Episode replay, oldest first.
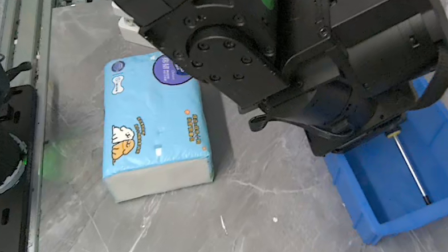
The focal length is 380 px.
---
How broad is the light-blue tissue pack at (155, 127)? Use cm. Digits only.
9.6
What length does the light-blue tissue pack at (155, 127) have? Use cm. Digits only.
14.1
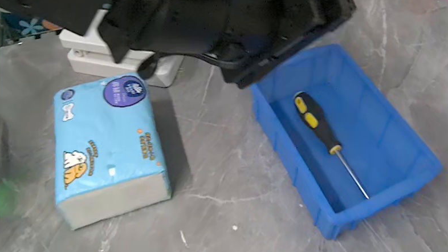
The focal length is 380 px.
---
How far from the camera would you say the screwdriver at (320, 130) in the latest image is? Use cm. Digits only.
45.4
